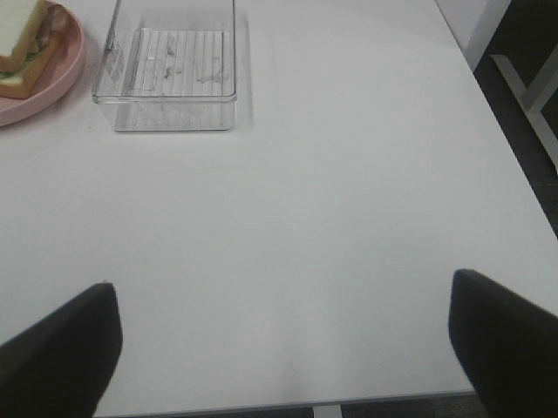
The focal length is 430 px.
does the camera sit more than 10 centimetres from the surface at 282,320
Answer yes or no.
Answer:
Yes.
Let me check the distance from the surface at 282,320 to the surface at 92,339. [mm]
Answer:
About 244 millimetres.
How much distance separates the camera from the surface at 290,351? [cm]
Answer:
About 32.1 centimetres.
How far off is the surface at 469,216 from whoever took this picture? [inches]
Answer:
About 15.7 inches.
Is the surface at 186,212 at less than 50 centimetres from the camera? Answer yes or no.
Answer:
Yes.
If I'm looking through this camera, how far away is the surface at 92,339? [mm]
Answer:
About 103 millimetres.
